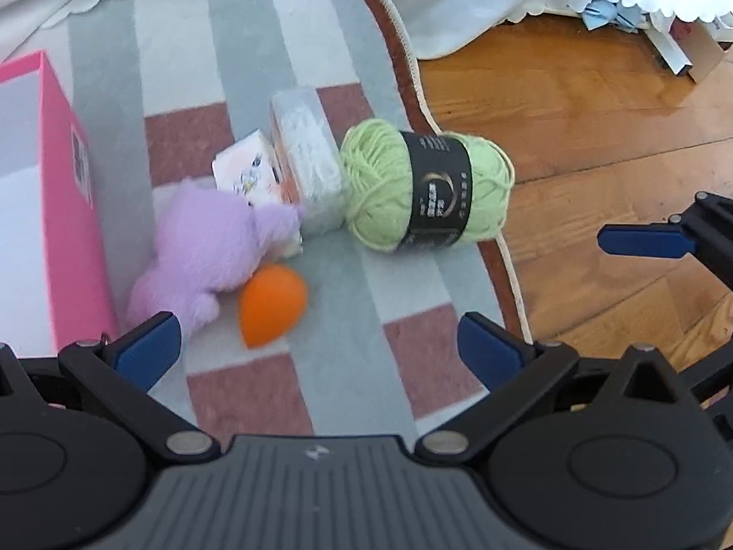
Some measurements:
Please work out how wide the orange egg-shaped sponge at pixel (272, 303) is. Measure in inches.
2.0 in
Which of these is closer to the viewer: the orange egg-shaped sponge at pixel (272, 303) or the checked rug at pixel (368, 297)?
The orange egg-shaped sponge
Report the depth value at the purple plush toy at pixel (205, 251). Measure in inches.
9.5 in
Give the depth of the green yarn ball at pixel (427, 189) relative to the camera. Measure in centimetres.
25.4 cm
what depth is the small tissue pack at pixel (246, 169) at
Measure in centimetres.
29.8 cm
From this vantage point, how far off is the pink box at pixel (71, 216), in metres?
0.214 m
